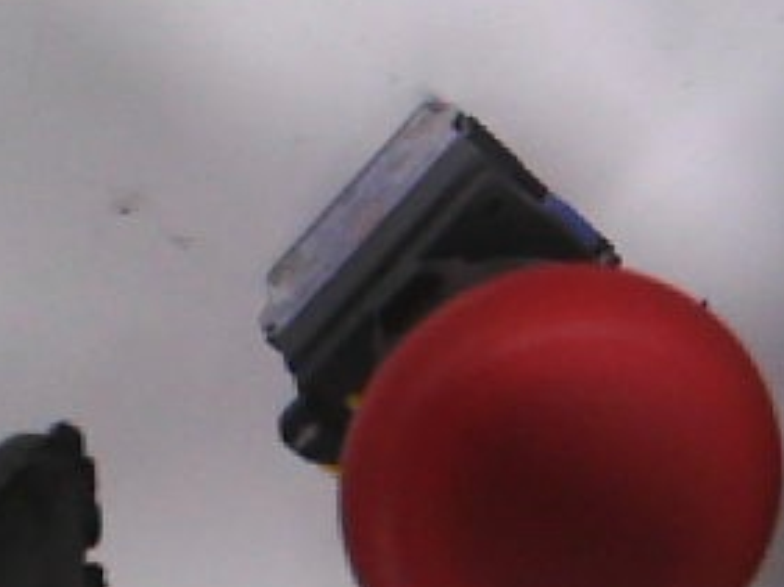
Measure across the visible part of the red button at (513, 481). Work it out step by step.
Real span ~ 3.8 cm
Endpoints: (343, 481), (779, 481)
Span in the image = 779 - 343 = 436 px
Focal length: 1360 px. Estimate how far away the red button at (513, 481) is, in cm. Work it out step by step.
Distance = focal length * real span / span in the image = 1360 * 3.8 / 436 = 11.9 cm
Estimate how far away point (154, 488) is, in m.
0.186
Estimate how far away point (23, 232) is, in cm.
17.5
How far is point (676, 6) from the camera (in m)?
0.187
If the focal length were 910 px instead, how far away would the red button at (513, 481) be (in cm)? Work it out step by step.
Distance = focal length * real span / span in the image = 910 * 3.8 / 436 = 7.9 cm
